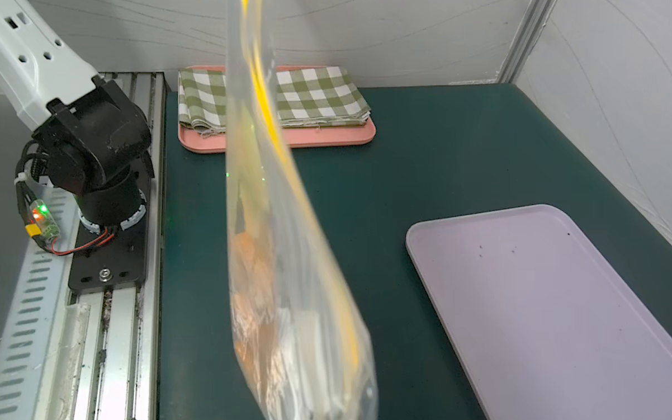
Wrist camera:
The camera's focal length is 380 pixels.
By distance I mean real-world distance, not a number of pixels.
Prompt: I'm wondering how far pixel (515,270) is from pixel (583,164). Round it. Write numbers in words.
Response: Thirty-four centimetres.

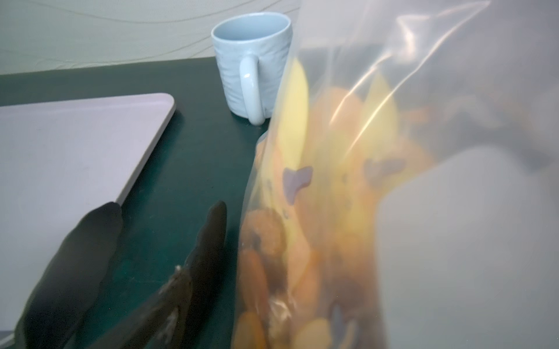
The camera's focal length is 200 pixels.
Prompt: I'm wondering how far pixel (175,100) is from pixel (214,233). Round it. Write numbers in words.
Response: Twenty-four centimetres.

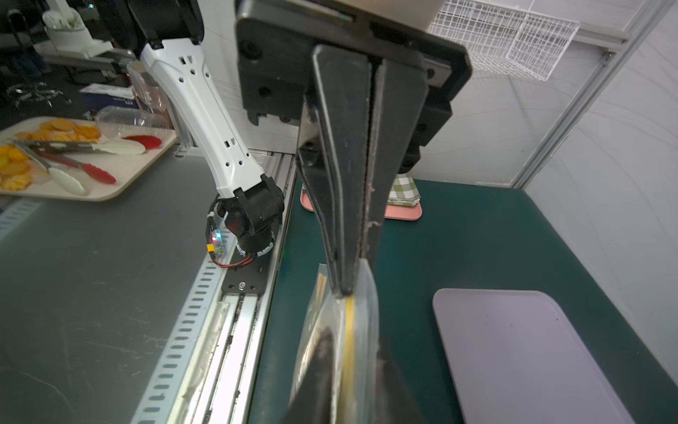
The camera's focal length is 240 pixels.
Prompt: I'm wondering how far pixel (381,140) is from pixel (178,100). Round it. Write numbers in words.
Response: Thirty-three centimetres.

